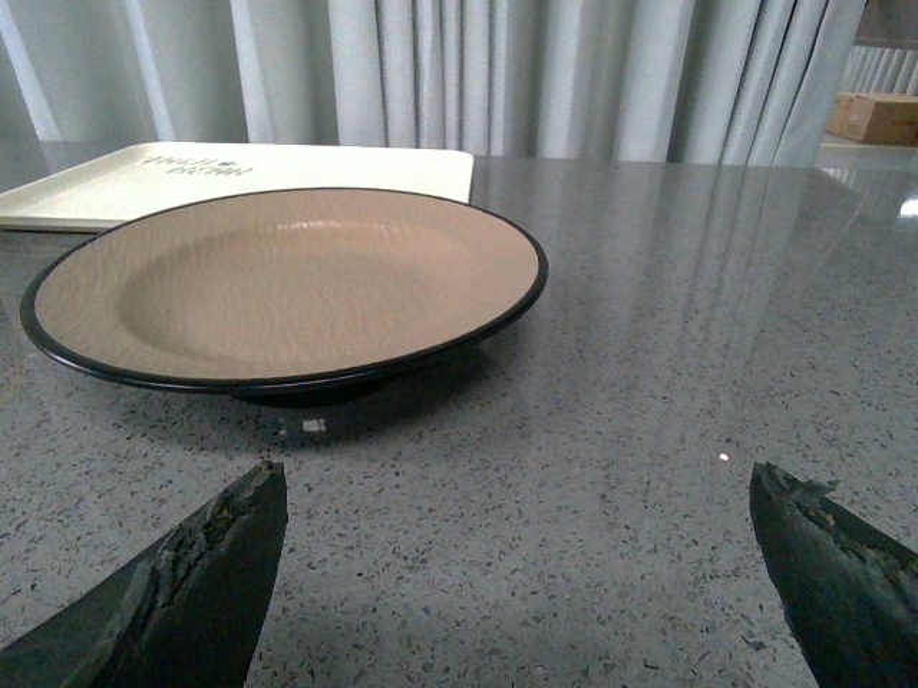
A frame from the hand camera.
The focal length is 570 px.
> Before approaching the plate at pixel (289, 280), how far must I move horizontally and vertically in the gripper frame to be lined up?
Left: 10cm, then down: 5cm.
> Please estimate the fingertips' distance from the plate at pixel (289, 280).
Roughly 24cm.
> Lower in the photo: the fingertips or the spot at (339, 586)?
The spot at (339, 586).
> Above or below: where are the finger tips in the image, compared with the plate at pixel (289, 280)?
Below.
